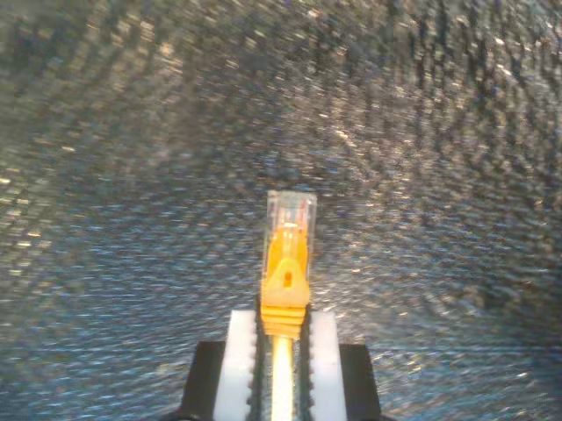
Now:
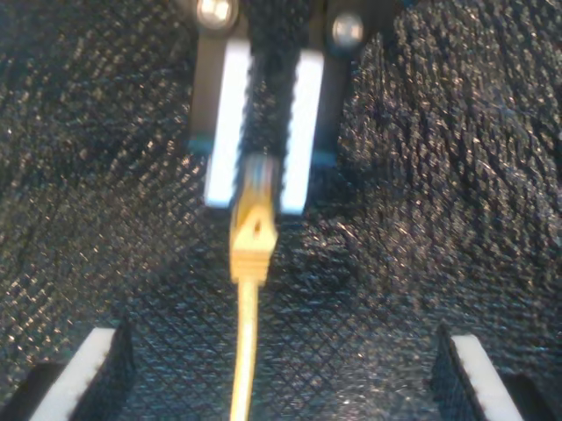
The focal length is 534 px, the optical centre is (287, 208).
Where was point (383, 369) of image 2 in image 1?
[376, 285]
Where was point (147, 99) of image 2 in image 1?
out of view
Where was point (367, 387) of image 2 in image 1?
[359, 301]
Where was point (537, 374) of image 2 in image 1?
[533, 295]
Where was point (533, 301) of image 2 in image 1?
[538, 222]
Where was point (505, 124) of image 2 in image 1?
[535, 25]
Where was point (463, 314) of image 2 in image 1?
[464, 233]
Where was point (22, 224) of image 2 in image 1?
out of view
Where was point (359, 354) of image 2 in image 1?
[353, 269]
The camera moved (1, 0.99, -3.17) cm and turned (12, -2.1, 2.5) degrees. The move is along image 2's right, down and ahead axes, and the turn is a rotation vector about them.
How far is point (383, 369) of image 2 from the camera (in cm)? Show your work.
Same point in image 1: (376, 285)
Lens distortion: small
Corrected for the turn = (376, 285) rotated by (-12, 2.1, -2.5) degrees = (408, 401)
Parallax in y = 401 - 369 = 32 px
Pixels from centre = 401 - 208 = 193 px
Depth = (focal length · move down - pixels from centre · move ahead) / parallax = (534 · 0.99 - 193 · (-3.17)) / 32 = (528.66 - (-611.81)) / 32 = 1140.47 / 32 = 35.6 cm
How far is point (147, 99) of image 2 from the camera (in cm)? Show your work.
Same point in image 1: out of view, so can't triangulate
Estimated depth ≈ 37.5 cm
